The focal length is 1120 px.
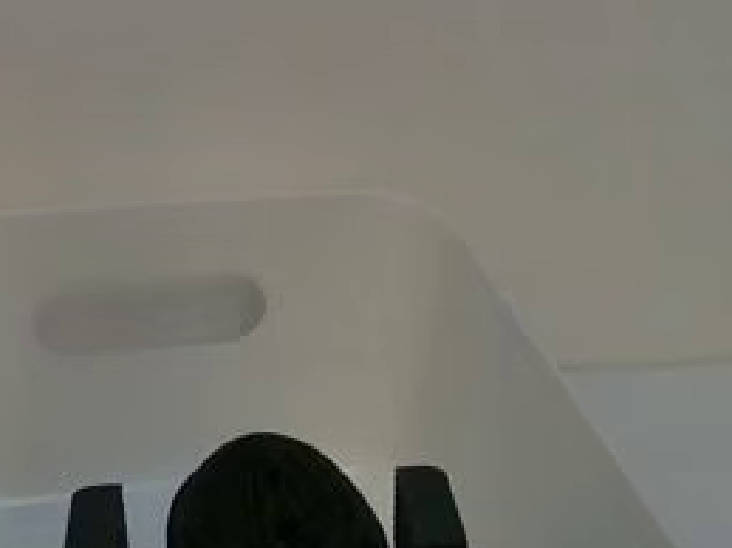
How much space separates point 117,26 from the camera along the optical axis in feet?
1.197

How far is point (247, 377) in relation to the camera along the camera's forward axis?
1.334 feet

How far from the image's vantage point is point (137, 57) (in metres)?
0.373

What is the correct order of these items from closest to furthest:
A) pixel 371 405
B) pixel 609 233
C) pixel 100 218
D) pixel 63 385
1. pixel 100 218
2. pixel 63 385
3. pixel 371 405
4. pixel 609 233

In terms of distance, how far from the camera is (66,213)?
1.171 ft

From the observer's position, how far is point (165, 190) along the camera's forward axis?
410 mm

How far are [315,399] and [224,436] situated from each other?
0.036 metres

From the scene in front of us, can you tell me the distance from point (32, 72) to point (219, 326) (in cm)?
11.0

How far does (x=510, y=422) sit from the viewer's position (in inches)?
13.36

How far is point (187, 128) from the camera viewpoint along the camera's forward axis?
0.395 meters

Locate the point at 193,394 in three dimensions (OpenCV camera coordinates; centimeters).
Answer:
(-6.3, 4.3, 40.5)

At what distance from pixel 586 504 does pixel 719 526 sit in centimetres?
16.2

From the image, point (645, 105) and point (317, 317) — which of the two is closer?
point (317, 317)

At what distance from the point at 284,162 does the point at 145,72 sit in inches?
2.52

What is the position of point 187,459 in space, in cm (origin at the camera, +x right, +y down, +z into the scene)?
(-6.7, 6.8, 41.7)

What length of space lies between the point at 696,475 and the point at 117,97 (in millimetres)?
269

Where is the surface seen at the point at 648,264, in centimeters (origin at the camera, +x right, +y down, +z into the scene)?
(11.6, -0.5, 48.1)

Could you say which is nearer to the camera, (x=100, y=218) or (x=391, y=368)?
(x=100, y=218)

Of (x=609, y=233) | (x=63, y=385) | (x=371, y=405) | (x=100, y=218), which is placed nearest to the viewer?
(x=100, y=218)

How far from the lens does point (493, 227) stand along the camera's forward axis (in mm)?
453

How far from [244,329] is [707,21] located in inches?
7.96

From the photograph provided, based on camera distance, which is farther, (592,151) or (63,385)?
(592,151)

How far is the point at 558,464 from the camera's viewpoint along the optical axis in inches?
12.36
